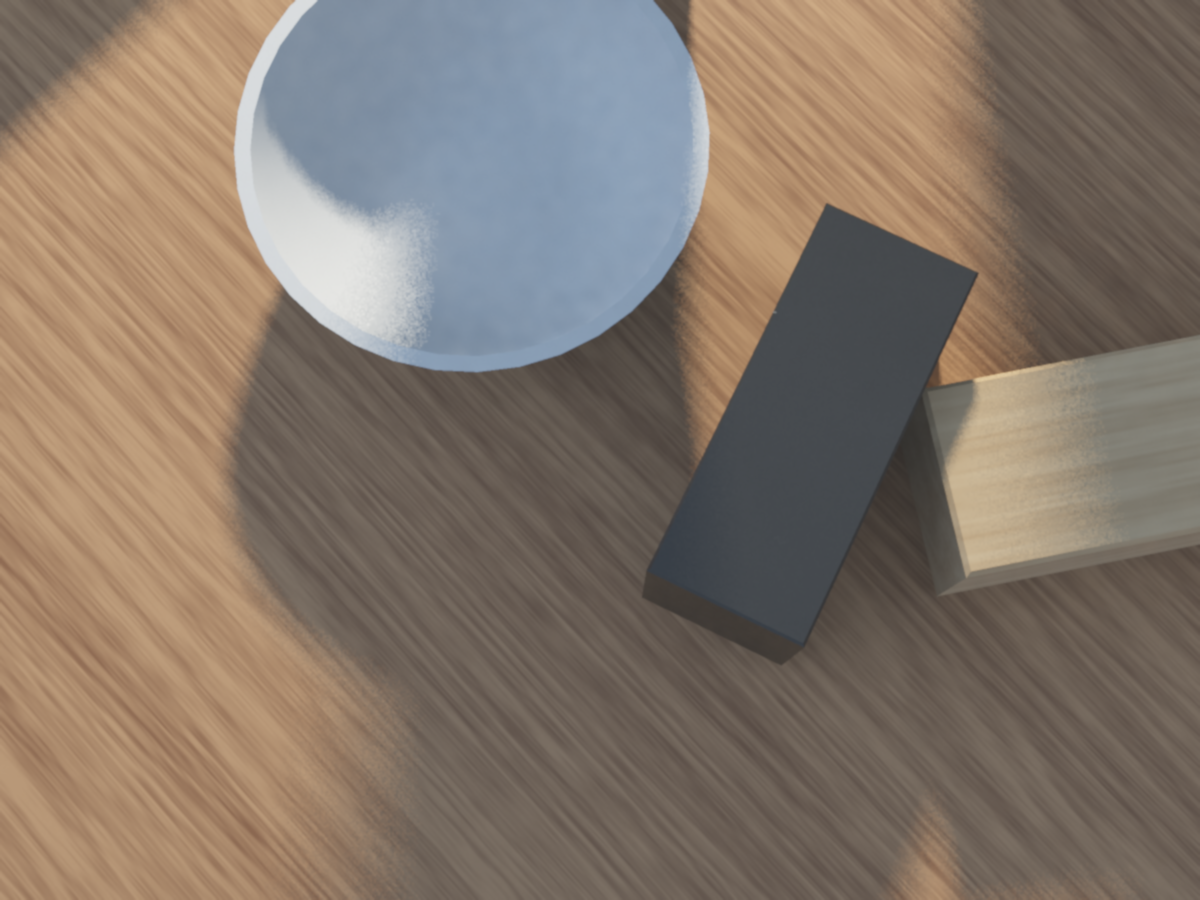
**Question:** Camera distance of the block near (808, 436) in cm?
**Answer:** 30.0

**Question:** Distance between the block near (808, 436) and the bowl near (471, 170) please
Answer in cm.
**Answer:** 9.7

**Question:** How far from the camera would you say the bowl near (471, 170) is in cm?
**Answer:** 34.9

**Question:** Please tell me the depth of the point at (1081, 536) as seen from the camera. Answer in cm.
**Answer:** 30.8

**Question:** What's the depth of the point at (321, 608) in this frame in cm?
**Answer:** 33.6

